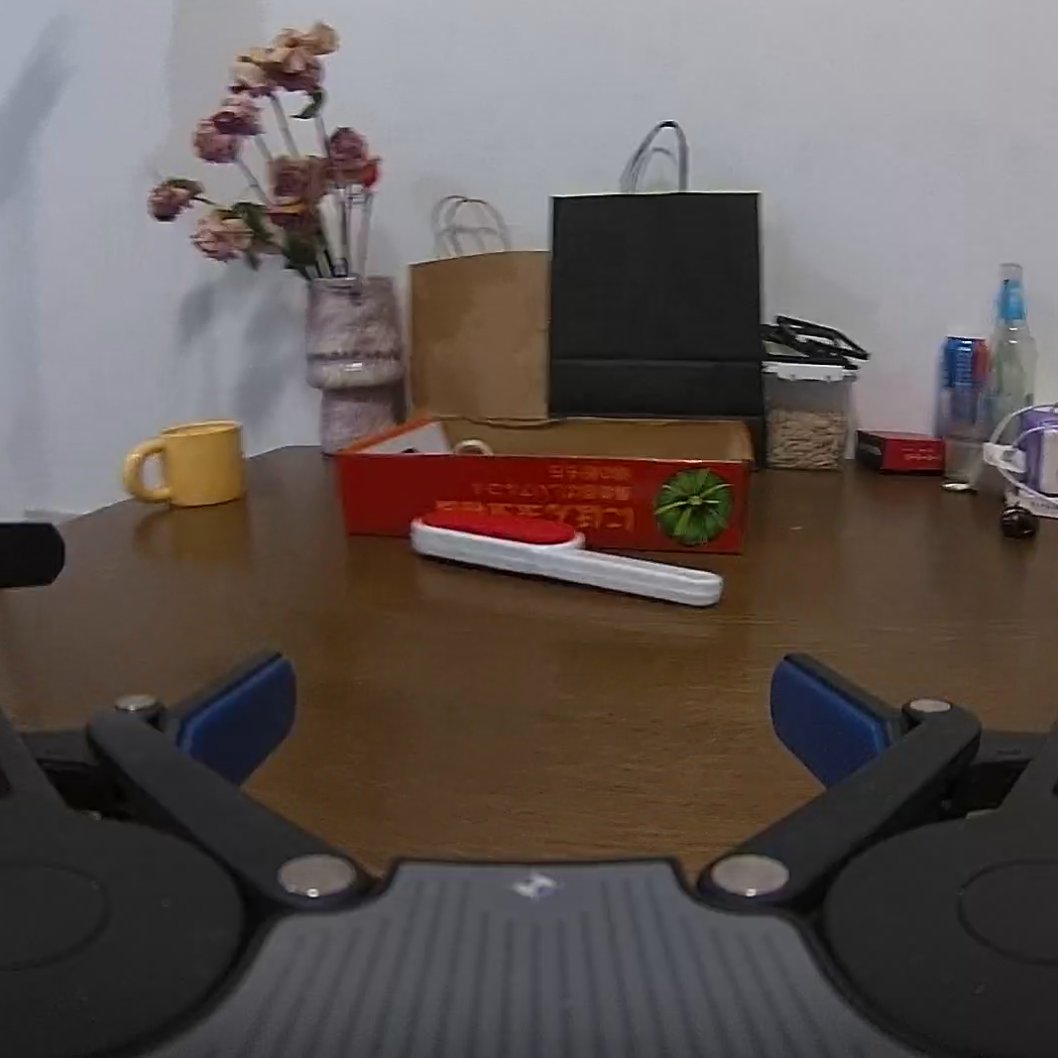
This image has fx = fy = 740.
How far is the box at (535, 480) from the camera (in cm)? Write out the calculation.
Actual size ≈ 32.6 cm
Opposite edges: (339, 475), (748, 487)
Size in the image = √((748 − 339)² + (487 − 475)²) = 409 px
Distance = focal length × actual size ÷ size in the image = 740 × 32.6 ÷ 409 = 59.0 cm
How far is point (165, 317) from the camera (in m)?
1.15
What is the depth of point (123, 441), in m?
1.23
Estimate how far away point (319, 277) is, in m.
0.93
